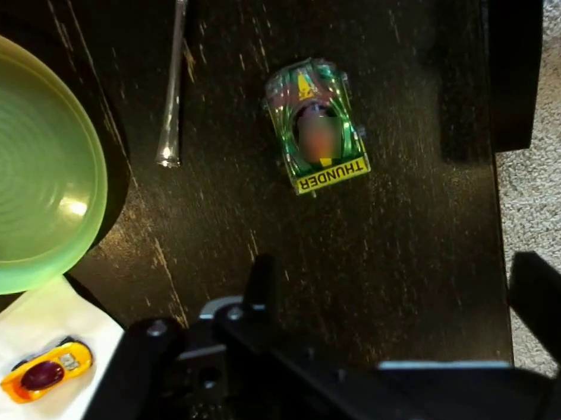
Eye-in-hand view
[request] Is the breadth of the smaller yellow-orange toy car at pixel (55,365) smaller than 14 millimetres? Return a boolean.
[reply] false
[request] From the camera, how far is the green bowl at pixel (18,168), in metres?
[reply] Approximately 0.312 metres.
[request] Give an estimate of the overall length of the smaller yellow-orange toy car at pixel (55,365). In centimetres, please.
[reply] Approximately 7.1 centimetres.
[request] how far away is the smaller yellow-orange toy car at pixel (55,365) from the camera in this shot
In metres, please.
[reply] Around 0.347 metres.
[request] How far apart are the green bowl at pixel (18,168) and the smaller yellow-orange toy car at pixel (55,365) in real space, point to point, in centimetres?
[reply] About 15.8 centimetres apart.
